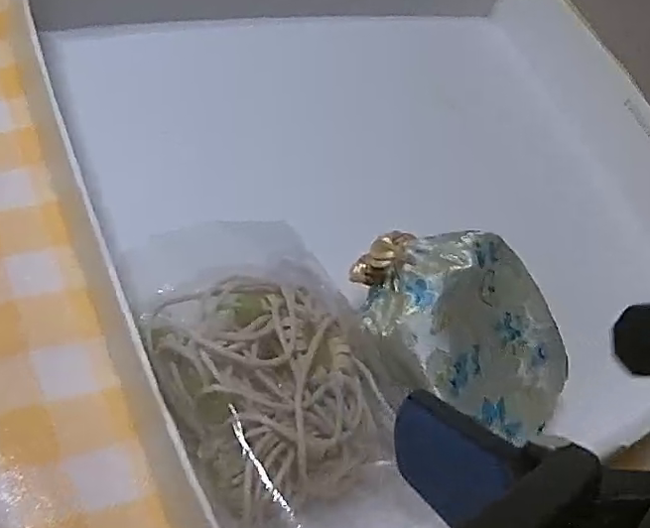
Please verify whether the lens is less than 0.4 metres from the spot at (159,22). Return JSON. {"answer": true}
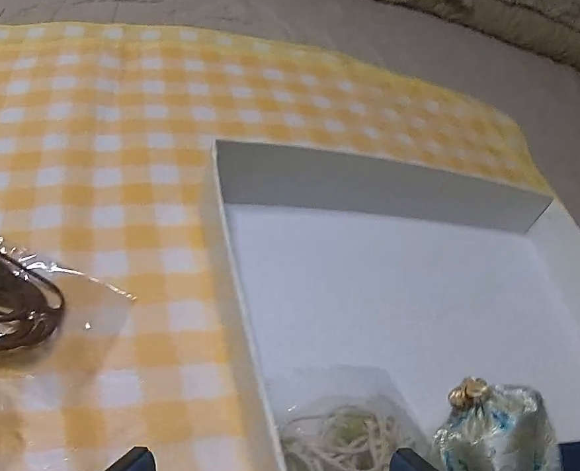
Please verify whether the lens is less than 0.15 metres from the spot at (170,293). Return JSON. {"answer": false}
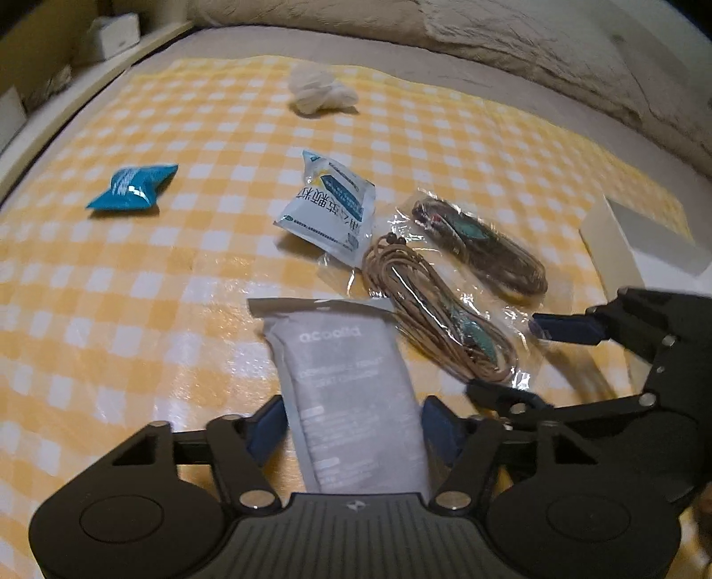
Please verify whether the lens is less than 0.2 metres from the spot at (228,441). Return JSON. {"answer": true}
